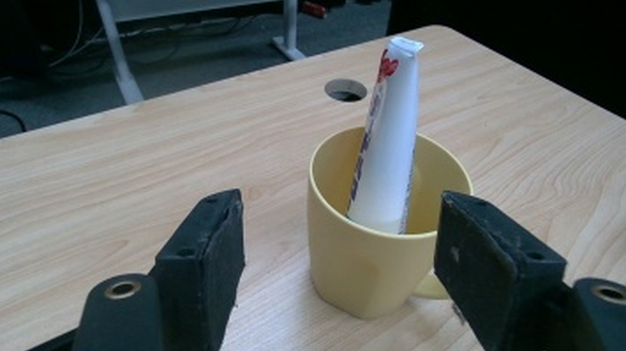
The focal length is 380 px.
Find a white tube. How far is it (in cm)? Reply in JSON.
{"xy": [380, 193], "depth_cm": 20.4}
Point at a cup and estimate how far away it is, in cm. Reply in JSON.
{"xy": [372, 265], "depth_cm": 19.7}
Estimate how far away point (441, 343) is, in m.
0.247
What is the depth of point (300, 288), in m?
0.267
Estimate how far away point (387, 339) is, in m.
0.246
